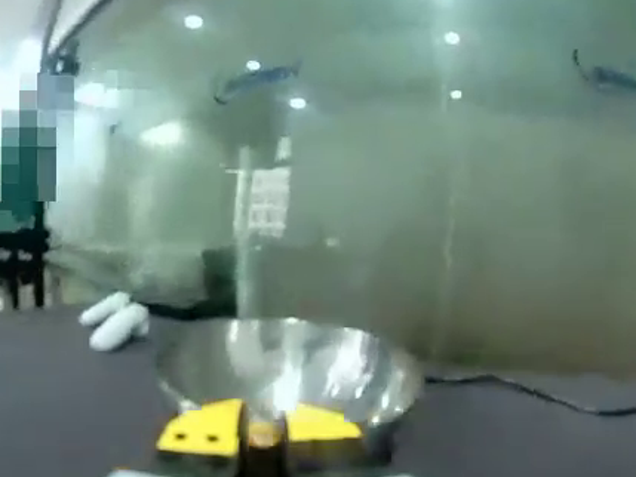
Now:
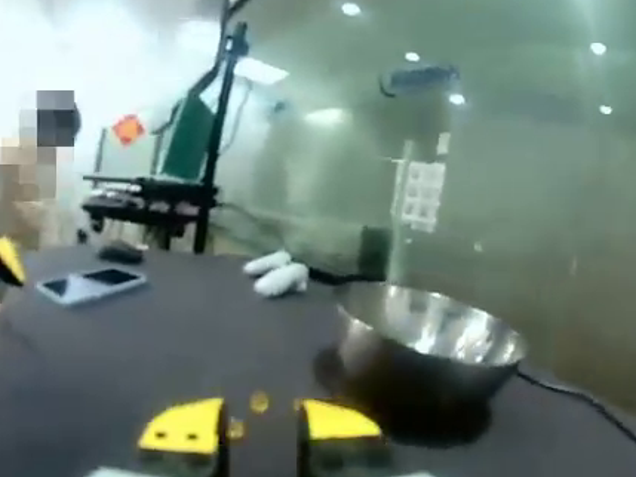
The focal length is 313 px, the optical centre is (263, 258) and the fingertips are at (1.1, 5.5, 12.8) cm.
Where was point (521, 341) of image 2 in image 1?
[411, 364]
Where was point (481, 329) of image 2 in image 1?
[353, 357]
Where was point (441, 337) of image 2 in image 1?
[306, 371]
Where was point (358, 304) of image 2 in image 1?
[192, 359]
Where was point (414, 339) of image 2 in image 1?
[274, 377]
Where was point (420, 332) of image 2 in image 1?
[281, 366]
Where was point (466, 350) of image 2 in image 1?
[340, 385]
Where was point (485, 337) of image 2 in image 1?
[361, 366]
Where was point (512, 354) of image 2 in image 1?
[402, 383]
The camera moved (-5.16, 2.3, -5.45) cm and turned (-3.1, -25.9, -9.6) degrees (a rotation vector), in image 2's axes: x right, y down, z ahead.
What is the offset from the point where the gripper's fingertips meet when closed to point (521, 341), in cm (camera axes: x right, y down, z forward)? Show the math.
In image 1: (411, 364)
Lens distortion: too large to triangulate
Estimated depth ≈ 21.4 cm
Right of the camera ≈ 24.5 cm
Down from the camera ≈ 7.9 cm
Offset = (right, down, depth) − fingertips = (24.5, 7.9, 21.4) − (1.1, 5.5, 12.8) = (23.4, 2.4, 8.6) cm
Is that point where the fingertips would close? no
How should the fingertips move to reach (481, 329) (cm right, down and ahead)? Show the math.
In image 1: (353, 357)
Lens distortion: too large to triangulate
Estimated depth ≈ 27.4 cm
Right of the camera ≈ 23.7 cm
Down from the camera ≈ 7.7 cm
Offset = (right, down, depth) − fingertips = (23.7, 7.7, 27.4) − (1.1, 5.5, 12.8) = (22.6, 2.2, 14.6) cm
Is that point where the fingertips would close? no
